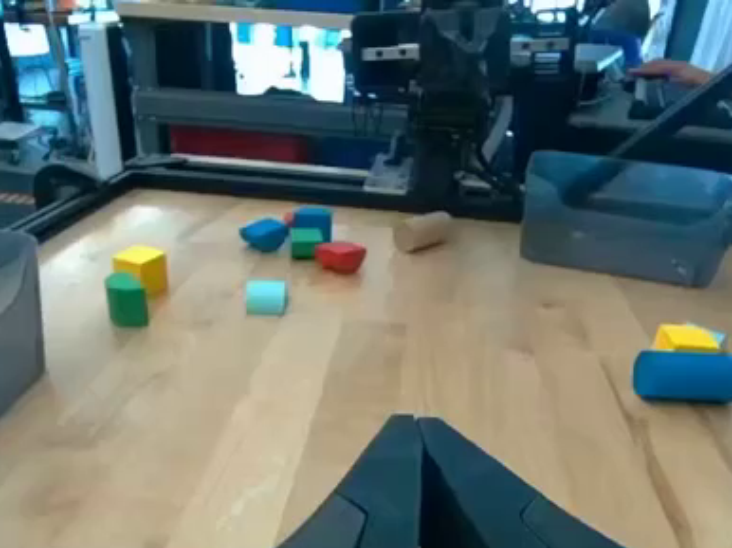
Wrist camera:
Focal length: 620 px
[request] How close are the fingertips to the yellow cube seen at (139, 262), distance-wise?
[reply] 38.8 cm.
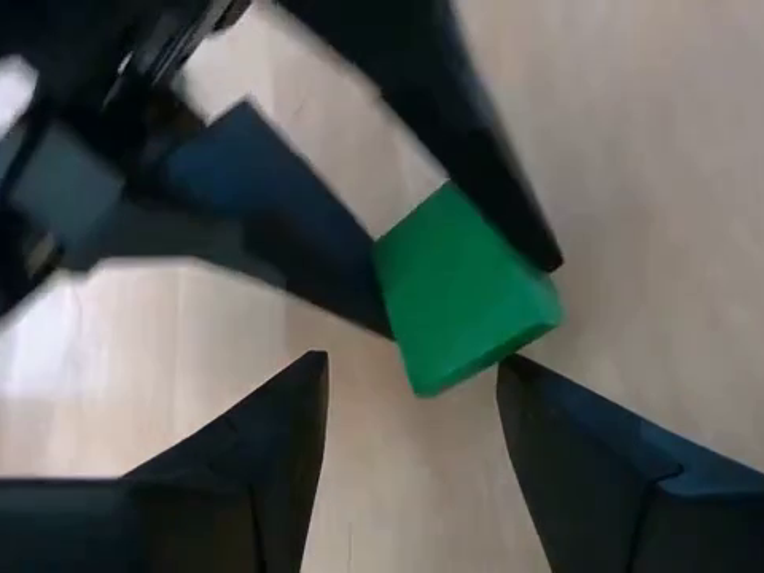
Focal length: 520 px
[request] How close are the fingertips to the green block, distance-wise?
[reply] 2.3 cm.
